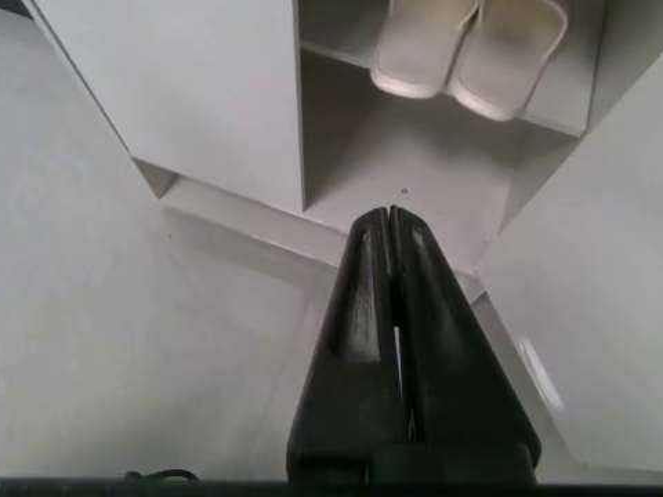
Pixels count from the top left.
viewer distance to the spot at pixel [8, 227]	83.2 cm
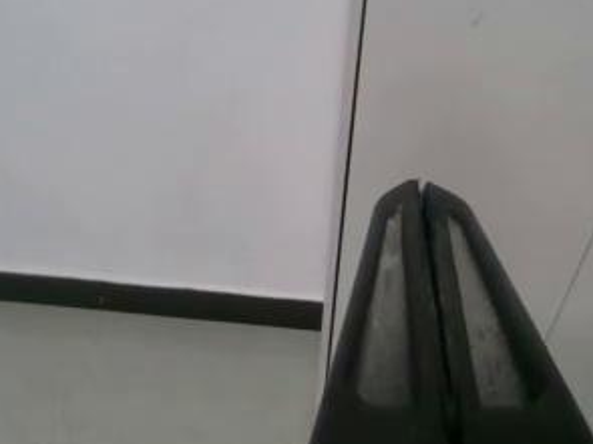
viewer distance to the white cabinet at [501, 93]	52.7 cm
